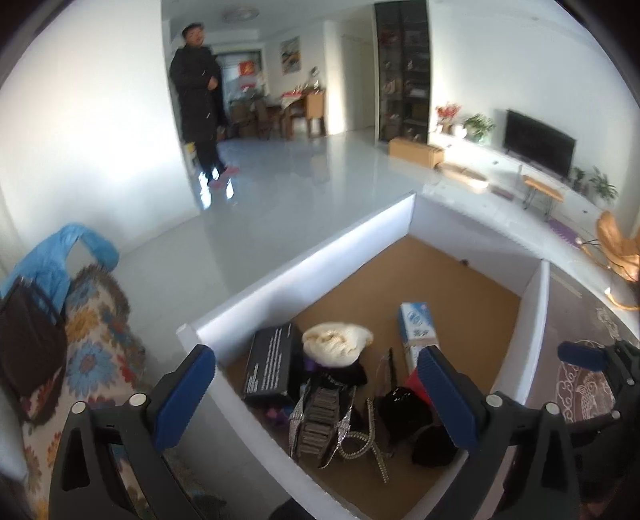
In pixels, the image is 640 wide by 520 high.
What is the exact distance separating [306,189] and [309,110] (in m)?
2.423

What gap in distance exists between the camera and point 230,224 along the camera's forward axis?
5.654ft

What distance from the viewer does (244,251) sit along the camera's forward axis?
1.482 metres

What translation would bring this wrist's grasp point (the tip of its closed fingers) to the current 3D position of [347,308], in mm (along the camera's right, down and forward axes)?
(51, 11, 236)

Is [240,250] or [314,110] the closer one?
[240,250]

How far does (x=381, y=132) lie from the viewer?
3030 millimetres

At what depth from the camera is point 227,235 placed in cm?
161.7

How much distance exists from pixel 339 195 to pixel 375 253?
170.1 cm

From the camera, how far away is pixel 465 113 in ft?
6.767

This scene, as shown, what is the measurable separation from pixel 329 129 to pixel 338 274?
431.0 centimetres

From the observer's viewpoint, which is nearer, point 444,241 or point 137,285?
point 444,241

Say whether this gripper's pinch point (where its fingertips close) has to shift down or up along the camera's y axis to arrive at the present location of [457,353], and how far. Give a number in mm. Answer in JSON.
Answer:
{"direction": "down", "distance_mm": 71}

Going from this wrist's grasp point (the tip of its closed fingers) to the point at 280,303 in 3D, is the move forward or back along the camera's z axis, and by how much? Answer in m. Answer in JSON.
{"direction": "forward", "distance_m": 0.184}

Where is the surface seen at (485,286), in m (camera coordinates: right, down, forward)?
(0.321, 0.017, 0.378)

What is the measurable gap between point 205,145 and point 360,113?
10.315ft

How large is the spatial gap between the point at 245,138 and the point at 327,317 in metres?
4.866

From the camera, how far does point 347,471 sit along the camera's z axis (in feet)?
0.649

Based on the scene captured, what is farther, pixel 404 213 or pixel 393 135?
pixel 393 135

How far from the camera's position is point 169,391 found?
64 mm

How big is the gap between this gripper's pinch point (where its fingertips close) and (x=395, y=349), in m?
0.218

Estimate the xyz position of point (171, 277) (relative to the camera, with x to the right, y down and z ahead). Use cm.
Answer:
(-85.8, -0.2, 131.7)

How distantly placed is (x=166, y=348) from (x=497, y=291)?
121.6cm

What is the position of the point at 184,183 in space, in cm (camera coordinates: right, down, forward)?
(-98.6, -71.8, 160.2)

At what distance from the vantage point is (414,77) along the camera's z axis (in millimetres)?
2161

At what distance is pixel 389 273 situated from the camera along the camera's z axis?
419 mm

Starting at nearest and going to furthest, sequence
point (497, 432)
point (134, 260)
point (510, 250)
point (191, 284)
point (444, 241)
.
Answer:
1. point (497, 432)
2. point (510, 250)
3. point (444, 241)
4. point (191, 284)
5. point (134, 260)

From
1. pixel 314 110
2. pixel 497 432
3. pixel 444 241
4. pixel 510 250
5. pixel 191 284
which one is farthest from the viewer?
pixel 314 110
